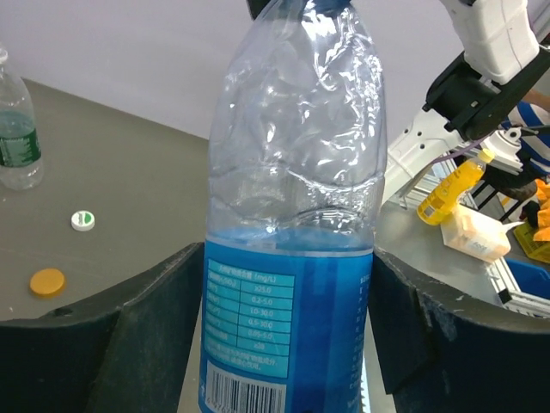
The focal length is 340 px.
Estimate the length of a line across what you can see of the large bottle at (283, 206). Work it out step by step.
Real size ≈ 5.9 cm
Edge pixels: (209, 203), (378, 210)
Size in pixels = √((378 − 209)² + (210 − 203)²) = 169 px
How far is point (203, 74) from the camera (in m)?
0.717
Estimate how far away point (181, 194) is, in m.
0.648
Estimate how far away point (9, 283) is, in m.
0.435
